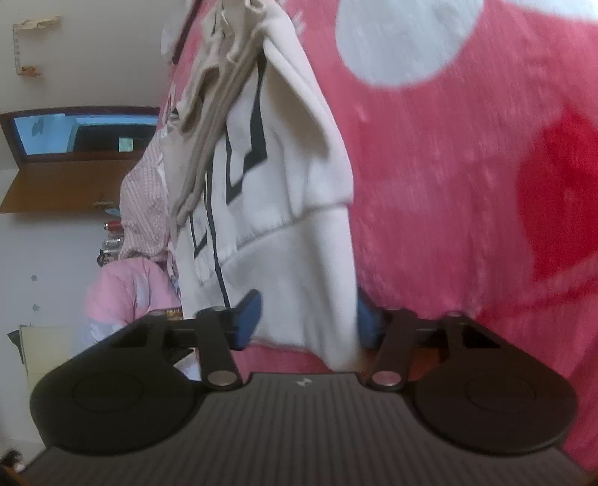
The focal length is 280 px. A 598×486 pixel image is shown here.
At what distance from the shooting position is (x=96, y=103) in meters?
1.630

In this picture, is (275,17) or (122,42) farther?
(122,42)

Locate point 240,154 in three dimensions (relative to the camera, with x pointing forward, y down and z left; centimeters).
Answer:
(26.9, -7.9, 6.3)

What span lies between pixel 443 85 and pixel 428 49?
0.82 inches

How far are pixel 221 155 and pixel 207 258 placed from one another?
0.155 meters

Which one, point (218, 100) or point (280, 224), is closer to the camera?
point (280, 224)

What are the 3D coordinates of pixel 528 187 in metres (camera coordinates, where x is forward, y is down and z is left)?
(0.070, -0.016, -0.076)

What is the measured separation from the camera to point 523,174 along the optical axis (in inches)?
2.81

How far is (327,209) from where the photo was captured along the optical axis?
0.466 feet

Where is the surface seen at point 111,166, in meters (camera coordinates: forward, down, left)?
(2.220, -0.659, 1.882)

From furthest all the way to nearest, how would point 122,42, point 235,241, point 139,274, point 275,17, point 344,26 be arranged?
point 122,42, point 139,274, point 235,241, point 275,17, point 344,26

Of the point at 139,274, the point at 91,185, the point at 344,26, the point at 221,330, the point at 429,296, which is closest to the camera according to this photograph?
the point at 221,330

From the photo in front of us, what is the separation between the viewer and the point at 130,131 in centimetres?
247.8

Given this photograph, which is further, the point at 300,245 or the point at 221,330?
the point at 300,245

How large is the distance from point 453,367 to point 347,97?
136mm

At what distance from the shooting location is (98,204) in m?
1.978

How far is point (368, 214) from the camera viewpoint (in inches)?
5.27

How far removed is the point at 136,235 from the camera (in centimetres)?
75.1

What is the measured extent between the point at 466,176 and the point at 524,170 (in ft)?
0.078

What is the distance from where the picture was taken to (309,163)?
0.159 m

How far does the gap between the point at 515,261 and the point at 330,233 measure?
3.47 inches

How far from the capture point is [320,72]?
15.5 cm

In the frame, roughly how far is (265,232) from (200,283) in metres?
0.264
